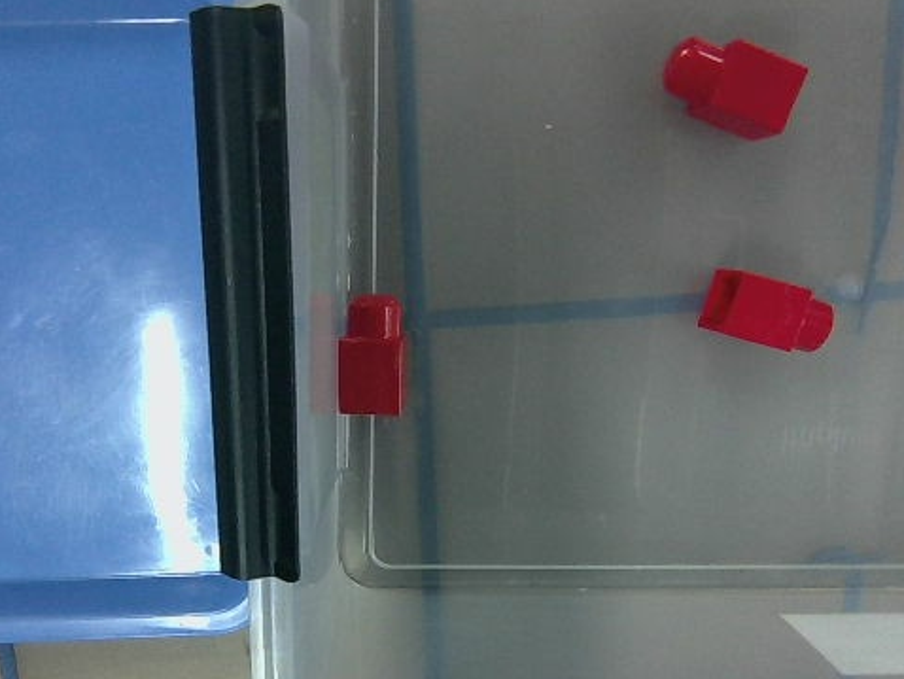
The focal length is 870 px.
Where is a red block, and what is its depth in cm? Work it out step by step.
Pixel: (742, 87)
Opposite edges: (669, 58), (791, 109)
Size in pixels = sqrt((791 - 669)**2 + (109 - 58)**2) = 132 px
Physical size ~ 6.1 cm
Depth = focal length * physical size / size in pixels = 870 * 6.1 / 132 = 40.2 cm
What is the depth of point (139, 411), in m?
0.466
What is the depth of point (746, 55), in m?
0.398
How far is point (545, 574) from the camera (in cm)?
48.8
